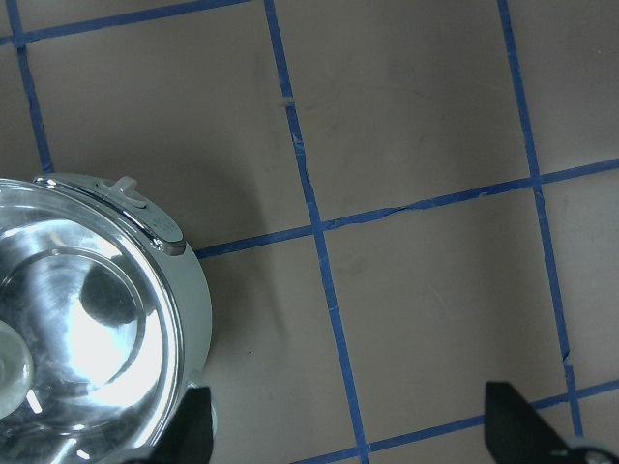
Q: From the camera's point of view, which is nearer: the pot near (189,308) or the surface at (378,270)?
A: the pot near (189,308)
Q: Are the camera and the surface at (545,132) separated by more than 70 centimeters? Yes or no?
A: no
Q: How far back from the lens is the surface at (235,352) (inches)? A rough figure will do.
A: approx. 18 inches
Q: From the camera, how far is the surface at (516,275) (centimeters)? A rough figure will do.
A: approx. 47 centimeters
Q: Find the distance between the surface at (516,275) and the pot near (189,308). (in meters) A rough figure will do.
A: approx. 0.34 meters
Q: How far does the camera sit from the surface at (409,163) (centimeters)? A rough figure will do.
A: approx. 46 centimeters
